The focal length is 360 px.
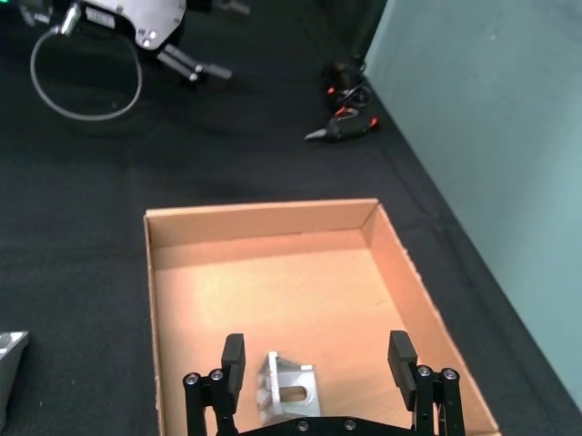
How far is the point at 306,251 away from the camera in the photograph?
324 millimetres

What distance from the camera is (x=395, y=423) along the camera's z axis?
9.85 inches

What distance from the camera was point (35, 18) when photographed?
1.032 ft

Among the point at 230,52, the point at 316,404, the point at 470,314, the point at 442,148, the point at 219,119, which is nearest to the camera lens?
the point at 316,404

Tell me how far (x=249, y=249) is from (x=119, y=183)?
5.06 inches

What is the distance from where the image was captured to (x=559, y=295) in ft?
1.836

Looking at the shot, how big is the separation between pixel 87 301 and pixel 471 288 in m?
0.334

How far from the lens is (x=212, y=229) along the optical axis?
28.9cm

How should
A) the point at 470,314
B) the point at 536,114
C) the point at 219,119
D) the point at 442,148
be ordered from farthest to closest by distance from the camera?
the point at 442,148 > the point at 536,114 > the point at 219,119 > the point at 470,314

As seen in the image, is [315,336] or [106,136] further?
[106,136]

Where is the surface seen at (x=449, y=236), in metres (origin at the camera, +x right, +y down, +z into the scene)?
(0.172, 0.019, 0.385)

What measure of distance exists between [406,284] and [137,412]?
0.217m

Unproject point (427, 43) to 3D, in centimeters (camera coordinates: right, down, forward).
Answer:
(31.5, -40.3, 81.3)

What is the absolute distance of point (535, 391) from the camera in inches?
11.71

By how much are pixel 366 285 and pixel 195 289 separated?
0.147 metres

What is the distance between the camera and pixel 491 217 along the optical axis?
67.1 cm

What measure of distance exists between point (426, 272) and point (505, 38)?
53.4 centimetres

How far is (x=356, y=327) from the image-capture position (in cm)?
29.1

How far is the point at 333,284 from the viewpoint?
31.1cm

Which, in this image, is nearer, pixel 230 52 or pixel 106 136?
pixel 106 136

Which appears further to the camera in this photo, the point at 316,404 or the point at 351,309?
the point at 351,309

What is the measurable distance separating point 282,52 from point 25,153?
1.233ft

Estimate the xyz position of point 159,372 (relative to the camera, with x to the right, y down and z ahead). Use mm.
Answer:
(-81, 96, 222)
